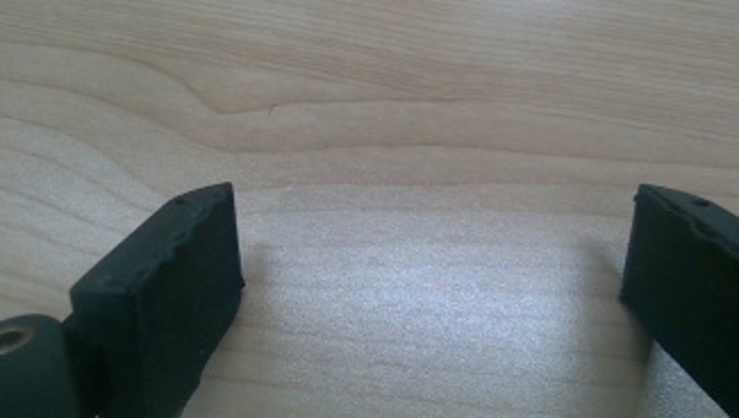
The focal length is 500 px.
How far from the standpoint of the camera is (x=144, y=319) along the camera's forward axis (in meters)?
0.06

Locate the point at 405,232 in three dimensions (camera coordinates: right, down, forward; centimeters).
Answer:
(0.8, 0.5, 11.0)

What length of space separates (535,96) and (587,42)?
2.5cm

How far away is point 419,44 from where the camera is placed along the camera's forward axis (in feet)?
0.43

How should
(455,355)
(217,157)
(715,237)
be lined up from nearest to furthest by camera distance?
(715,237), (455,355), (217,157)

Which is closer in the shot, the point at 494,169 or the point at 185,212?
the point at 185,212

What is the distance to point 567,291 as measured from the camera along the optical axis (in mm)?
103

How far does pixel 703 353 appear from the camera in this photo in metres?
0.07

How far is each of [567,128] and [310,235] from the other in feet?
0.22

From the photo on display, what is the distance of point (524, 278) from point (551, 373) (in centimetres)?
1.9

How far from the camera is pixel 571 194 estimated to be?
4.43 inches

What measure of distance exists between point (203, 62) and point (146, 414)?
9.5 centimetres

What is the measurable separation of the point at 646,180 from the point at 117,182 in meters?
0.12

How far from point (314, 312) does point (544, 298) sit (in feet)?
0.16

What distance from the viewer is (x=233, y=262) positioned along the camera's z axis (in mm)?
88

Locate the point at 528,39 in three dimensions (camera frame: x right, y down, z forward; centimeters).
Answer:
(4.4, -4.7, 13.2)

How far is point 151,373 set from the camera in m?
0.07

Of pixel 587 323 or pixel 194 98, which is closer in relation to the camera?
pixel 587 323

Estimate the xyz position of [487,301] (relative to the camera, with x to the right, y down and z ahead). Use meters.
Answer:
(0.025, 0.019, 0.103)

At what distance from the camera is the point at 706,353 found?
70 mm

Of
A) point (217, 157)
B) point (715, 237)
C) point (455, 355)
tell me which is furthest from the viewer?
point (217, 157)

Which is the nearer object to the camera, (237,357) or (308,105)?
(237,357)

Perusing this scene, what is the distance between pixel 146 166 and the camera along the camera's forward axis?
11.9cm
